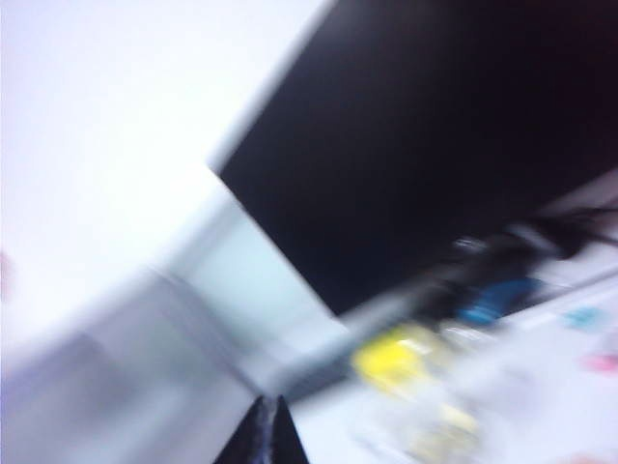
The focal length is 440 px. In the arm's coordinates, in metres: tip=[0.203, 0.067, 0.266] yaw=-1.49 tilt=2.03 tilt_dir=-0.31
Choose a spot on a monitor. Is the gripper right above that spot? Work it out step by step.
Monitor: at (435, 127)
Going straight down, the gripper lands: below the picture
Error right in the picture ~ 0.213 m
Error up in the picture ~ 0.384 m
Picture right, in the arm's axes = (cos(yaw), sin(yaw)) = (cos(-1.49), sin(-1.49)) = (0.081, -0.997)
Picture up, in the arm's axes = (-sin(yaw), cos(yaw)) = (0.997, 0.081)
Move = error right * picture right + error up * picture up = 0.213 * (0.081, -0.997) + 0.384 * (0.997, 0.081) = (0.400, -0.181) m
New position = tip + move = (0.203, 0.067) + (0.400, -0.181) = (0.603, -0.114) m
Length of the move = sqrt(0.400**2 + (-0.181)**2) = 0.439 m
Lined up (within 0.02 m)? 0.439 >= 0.02, so no
